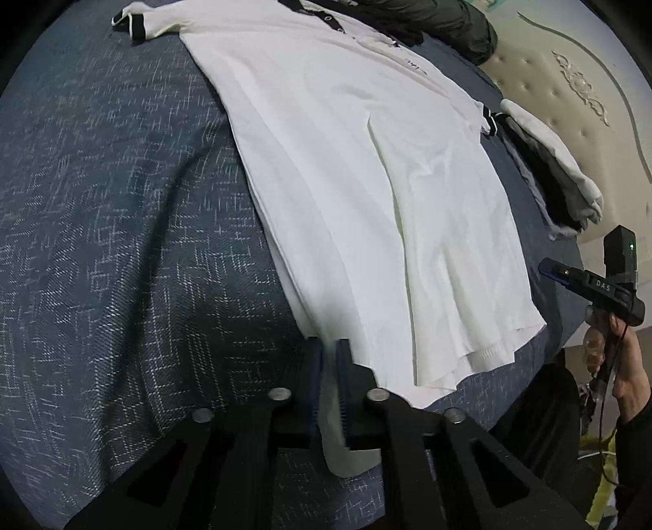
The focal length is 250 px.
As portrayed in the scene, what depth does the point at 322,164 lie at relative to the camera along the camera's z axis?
0.534ft

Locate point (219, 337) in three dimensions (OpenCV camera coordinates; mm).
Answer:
(-52, 27, 114)

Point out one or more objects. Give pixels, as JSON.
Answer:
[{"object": "cream tufted headboard", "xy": [571, 102]}]

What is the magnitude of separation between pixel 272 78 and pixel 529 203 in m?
0.506

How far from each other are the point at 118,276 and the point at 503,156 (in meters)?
0.623

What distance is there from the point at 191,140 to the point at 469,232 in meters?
0.254

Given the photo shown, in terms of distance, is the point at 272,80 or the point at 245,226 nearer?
the point at 245,226

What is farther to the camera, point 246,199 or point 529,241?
point 529,241

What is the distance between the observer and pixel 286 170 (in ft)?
0.472

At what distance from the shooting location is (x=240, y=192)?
138mm

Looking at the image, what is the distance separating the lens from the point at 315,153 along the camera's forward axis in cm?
16.3

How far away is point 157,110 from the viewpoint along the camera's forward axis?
123 mm

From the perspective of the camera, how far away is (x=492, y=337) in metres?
0.191

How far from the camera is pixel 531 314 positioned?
24.7cm

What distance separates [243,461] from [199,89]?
0.762 ft

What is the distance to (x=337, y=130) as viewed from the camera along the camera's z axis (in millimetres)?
183

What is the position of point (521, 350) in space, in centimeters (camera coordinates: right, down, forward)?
(24.3, 8.6, 24.0)

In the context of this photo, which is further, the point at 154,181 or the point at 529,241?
the point at 529,241
